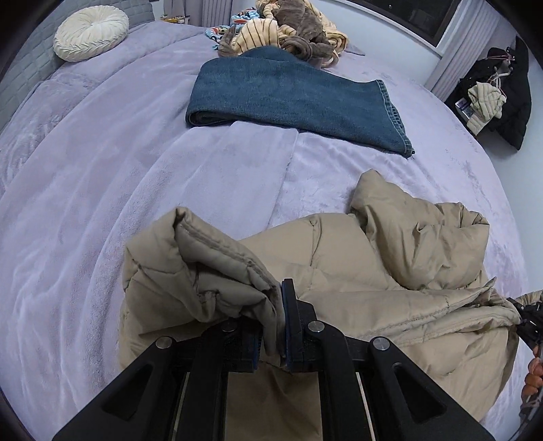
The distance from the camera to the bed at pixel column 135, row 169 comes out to 20.9 centimeters.
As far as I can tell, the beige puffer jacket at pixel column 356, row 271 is 18.7 centimeters from the camera.
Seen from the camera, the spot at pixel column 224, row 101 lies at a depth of 27.6 centimeters.
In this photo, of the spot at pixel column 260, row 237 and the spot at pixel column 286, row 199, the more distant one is the spot at pixel column 286, row 199.
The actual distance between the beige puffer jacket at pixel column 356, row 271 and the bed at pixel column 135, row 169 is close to 27.4 centimeters.
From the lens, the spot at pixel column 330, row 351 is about 6.3 centimeters away.
